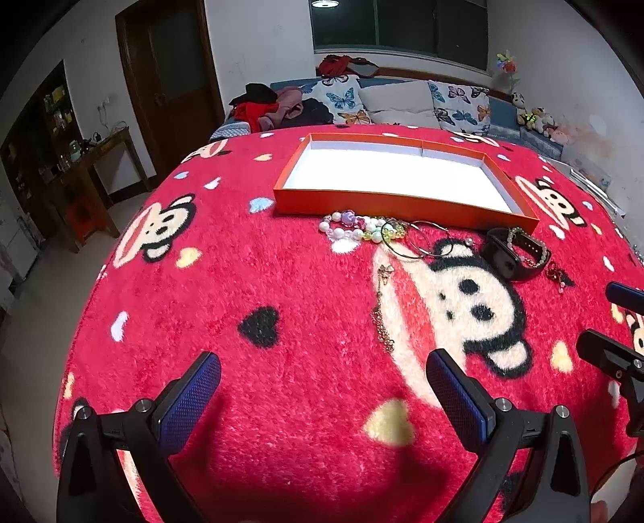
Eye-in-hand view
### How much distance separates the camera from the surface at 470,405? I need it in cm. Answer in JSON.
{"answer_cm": 6.6}

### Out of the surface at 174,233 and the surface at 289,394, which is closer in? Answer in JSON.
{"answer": "surface at 289,394"}

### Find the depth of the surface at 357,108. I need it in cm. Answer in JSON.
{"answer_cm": 143.1}

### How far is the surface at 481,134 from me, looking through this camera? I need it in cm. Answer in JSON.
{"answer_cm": 145.0}

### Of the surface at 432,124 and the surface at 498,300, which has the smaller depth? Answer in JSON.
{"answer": "surface at 498,300"}

